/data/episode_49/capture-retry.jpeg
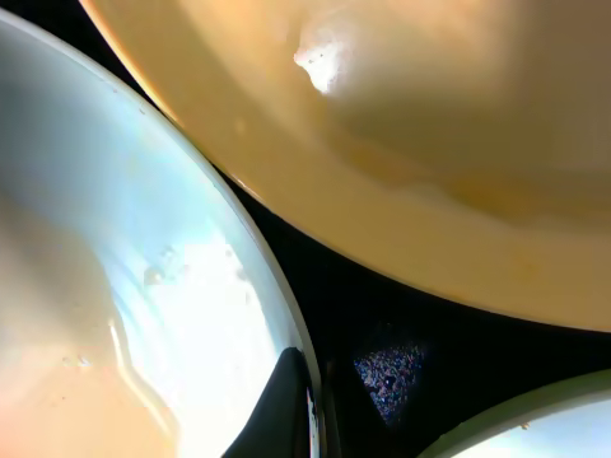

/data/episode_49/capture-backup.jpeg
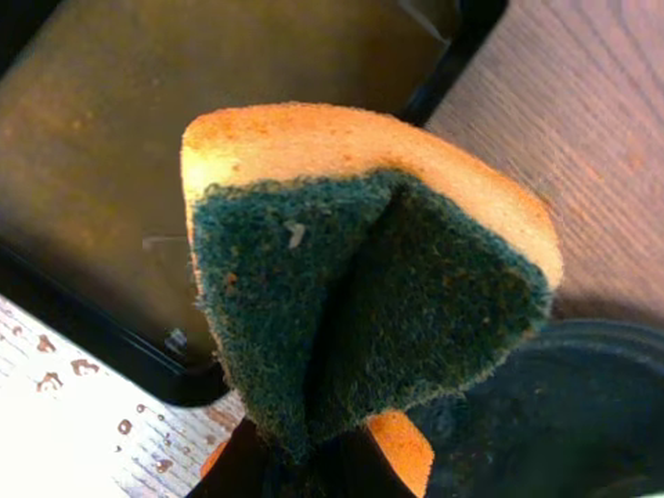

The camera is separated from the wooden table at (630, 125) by 29 cm.
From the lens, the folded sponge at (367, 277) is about 6 cm away.
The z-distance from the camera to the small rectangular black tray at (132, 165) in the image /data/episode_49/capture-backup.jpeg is 22 cm.
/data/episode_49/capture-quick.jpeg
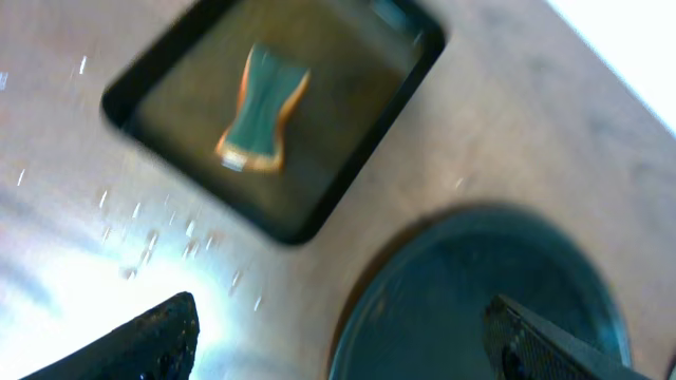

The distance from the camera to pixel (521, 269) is 37 cm.
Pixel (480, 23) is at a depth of 39 cm.
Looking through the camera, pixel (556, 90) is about 42 cm away.
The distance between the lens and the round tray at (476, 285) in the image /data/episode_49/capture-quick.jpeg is 36 cm.
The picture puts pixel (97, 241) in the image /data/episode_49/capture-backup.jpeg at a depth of 22 cm.
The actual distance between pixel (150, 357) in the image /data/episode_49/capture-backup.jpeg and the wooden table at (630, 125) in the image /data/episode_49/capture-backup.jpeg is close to 32 cm.
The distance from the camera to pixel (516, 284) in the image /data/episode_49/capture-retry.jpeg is 7 cm.
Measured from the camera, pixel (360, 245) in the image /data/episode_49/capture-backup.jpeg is 6 cm away.
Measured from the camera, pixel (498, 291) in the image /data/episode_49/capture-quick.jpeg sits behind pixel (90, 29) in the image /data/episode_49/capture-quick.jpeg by 9 cm.
